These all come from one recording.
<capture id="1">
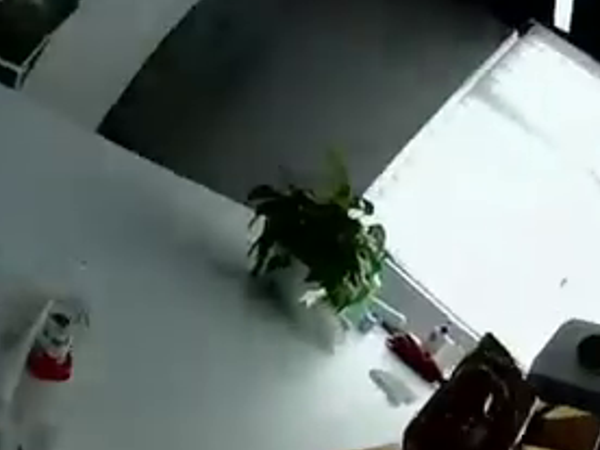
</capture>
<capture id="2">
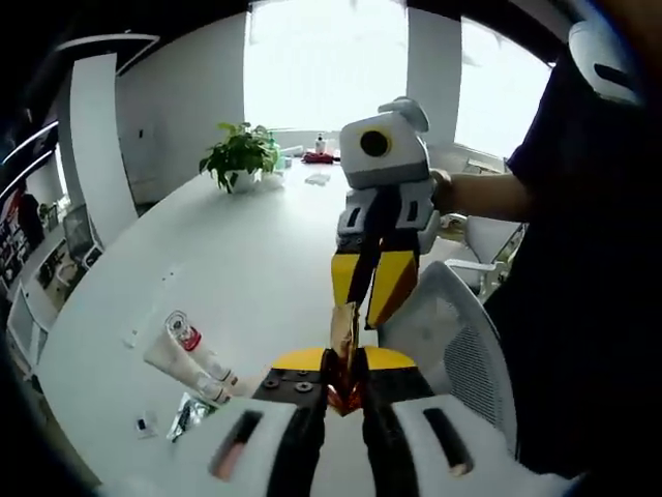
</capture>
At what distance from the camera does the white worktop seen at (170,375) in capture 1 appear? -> The white worktop seen at (170,375) in capture 1 sits 0.59 metres from the camera.
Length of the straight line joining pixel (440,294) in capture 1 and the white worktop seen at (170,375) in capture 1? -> A string stretched from pixel (440,294) in capture 1 to the white worktop seen at (170,375) in capture 1 would measure 2.10 metres.
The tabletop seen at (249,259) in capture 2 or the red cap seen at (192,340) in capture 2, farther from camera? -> Of the tabletop seen at (249,259) in capture 2 and the red cap seen at (192,340) in capture 2, the one with the larger depth is the tabletop.
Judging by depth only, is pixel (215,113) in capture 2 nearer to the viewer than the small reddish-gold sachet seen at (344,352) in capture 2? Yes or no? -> no
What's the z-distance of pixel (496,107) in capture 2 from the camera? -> Along the camera's viewing axis, pixel (496,107) in capture 2 is 1.64 metres out.
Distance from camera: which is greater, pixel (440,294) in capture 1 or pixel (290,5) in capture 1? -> Comparing pixel (440,294) in capture 1 with pixel (290,5) in capture 1, the object at greater depth is pixel (290,5) in capture 1.
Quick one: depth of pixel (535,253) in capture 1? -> The distance from the camera to pixel (535,253) in capture 1 comes out to 2.25 metres.
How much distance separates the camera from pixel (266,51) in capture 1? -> Measured from the camera, pixel (266,51) in capture 1 is 3.24 metres away.
